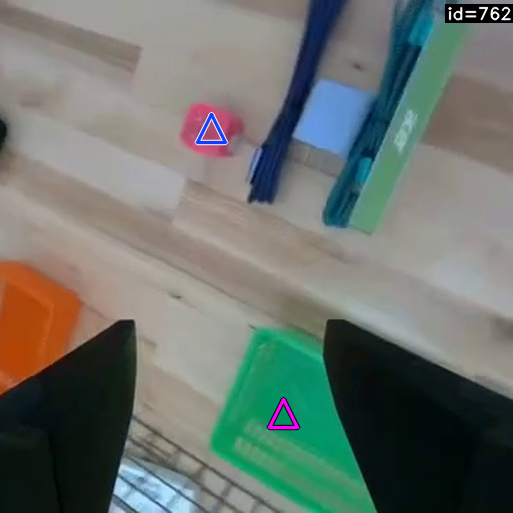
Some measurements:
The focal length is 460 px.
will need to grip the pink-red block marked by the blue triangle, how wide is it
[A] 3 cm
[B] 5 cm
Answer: B
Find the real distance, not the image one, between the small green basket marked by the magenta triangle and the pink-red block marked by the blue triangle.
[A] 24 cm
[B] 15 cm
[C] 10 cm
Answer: A
